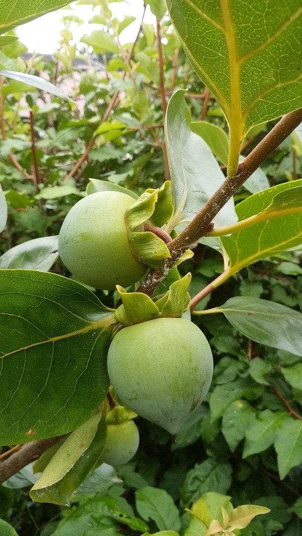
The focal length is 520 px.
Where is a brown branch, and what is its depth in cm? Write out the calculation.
Position in the image: (107, 109)
Edges: (65, 180), (146, 5)
Span in pixels = √((146 − 65)² + (180 − 5)²) = 193 px
Physical span ≈ 24.0 cm
Distance = focal length × physical span ÷ span in pixels = 520 × 24.0 ÷ 193 = 64.7 cm
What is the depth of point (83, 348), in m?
0.293
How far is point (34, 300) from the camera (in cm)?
27.9
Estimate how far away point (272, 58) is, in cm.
23.7
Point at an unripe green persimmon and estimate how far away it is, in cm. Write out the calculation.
Position in the image: (161, 369)
Edges: (145, 322), (180, 427)
Span in pixels = √((180 − 145)² + (427 − 322)²) = 111 px
Physical span ≈ 5.6 cm
Distance = focal length × physical span ÷ span in pixels = 520 × 5.6 ÷ 111 = 26.2 cm
